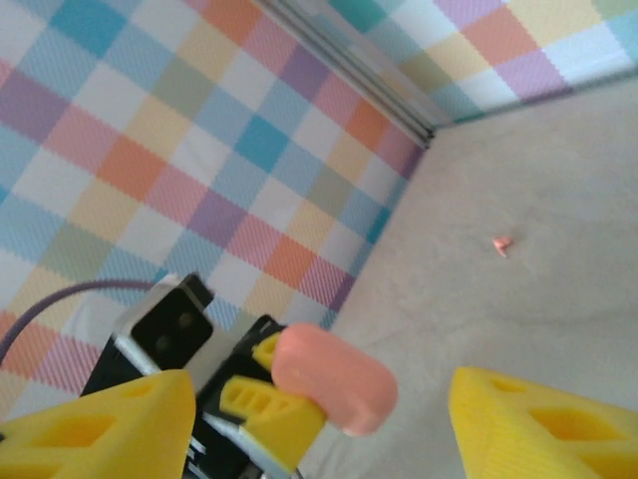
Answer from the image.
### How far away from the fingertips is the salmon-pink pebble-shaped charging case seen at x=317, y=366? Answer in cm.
About 7.7cm.

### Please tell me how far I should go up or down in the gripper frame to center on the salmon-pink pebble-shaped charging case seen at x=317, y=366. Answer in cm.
Down: 5.0cm.

